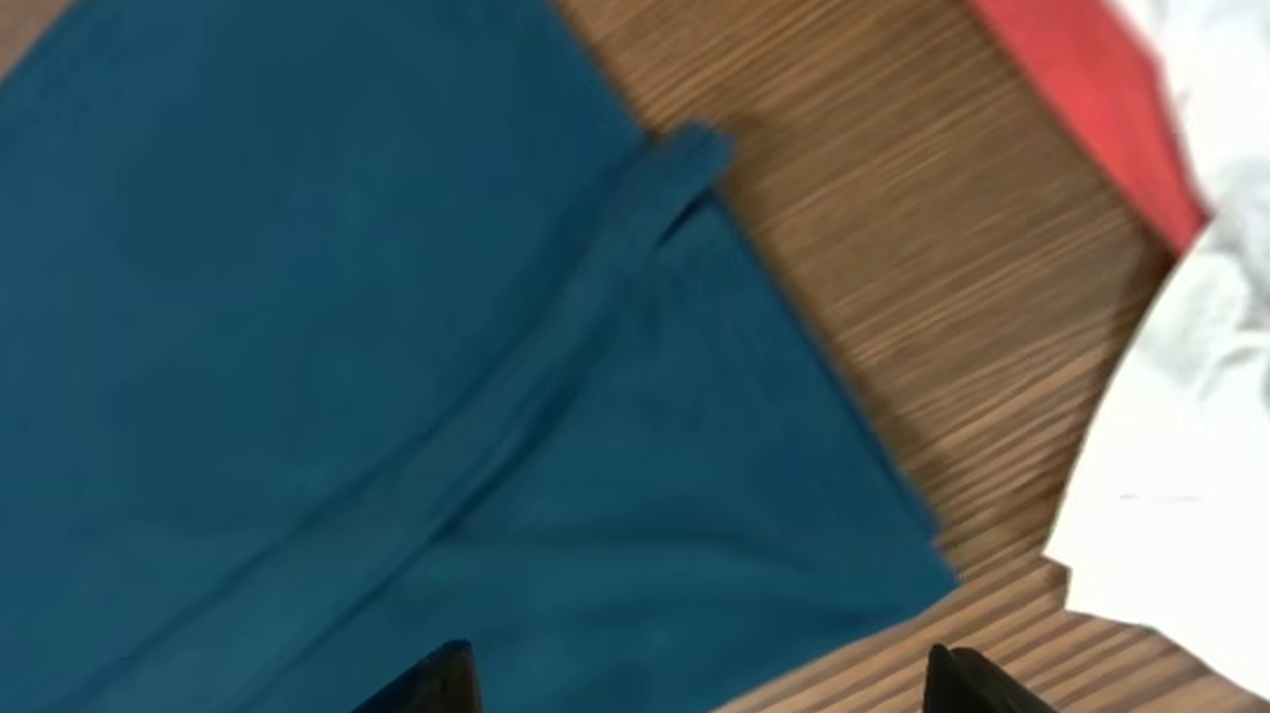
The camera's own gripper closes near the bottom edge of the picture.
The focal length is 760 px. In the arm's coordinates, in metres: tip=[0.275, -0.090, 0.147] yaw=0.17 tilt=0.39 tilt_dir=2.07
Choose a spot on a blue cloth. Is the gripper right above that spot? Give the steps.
Blue cloth: pixel (412, 400)
Going straight down, the gripper lands at: (784, 480)
Gap right in the picture ≈ -0.134 m
Gap up in the picture ≈ 0.024 m
Picture right, in the arm's axes = (cos(yaw), sin(yaw)) = (cos(0.17), sin(0.17)) = (0.986, 0.169)
Picture up, in the arm's axes = (-sin(yaw), cos(yaw)) = (-0.169, 0.986)
Move = gap right × picture right + gap up × picture up = -0.134 × (0.986, 0.169) + 0.024 × (-0.169, 0.986) = (-0.136, 0.001) m
Goal = tip + move = (0.275, -0.090) + (-0.136, 0.001) = (0.139, -0.089) m
Length of the move = √((-0.136)² + 0.001²) = 0.136 m
Lined up (within 0.02 m)? 0.136 ≥ 0.02, so no
